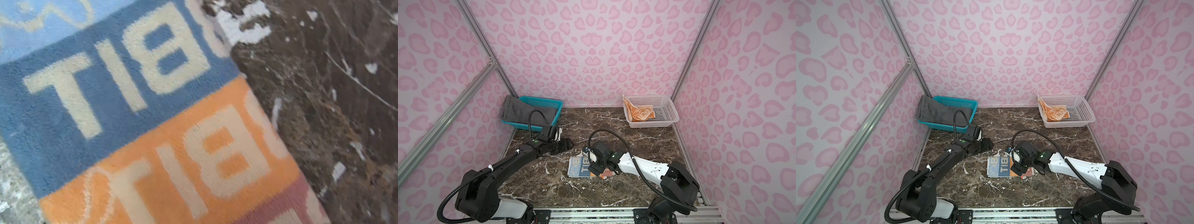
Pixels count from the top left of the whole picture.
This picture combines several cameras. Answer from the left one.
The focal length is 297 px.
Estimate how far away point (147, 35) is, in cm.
16.2
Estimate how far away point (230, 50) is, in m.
0.188
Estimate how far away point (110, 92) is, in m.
0.159
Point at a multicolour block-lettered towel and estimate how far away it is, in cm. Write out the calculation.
Pixel: (126, 82)
Opposite edges: (32, 186), (238, 71)
Size in pixels = √((238 - 32)² + (186 - 71)²) = 236 px
True size ≈ 11.8 cm
Depth = focal length × true size / size in pixels = 297 × 11.8 / 236 = 14.9 cm
